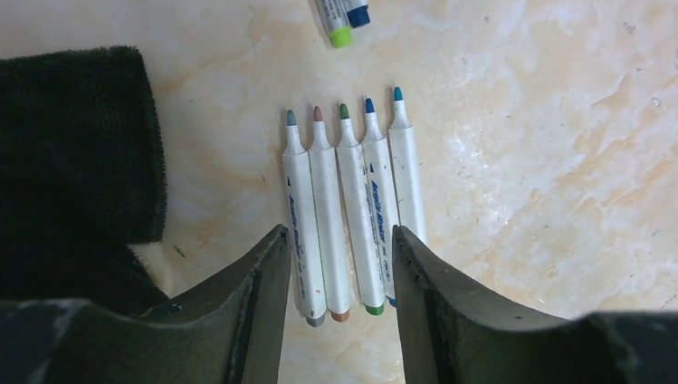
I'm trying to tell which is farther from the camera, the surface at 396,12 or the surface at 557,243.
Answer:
Probably the surface at 557,243.
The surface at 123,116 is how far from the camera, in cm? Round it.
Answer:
Close to 17 cm.
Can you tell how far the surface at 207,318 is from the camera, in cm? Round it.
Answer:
7 cm from the camera.
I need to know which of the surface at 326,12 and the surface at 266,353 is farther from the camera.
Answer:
The surface at 326,12, it's more distant.
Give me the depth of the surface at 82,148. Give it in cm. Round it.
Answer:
It's roughly 17 cm from the lens.
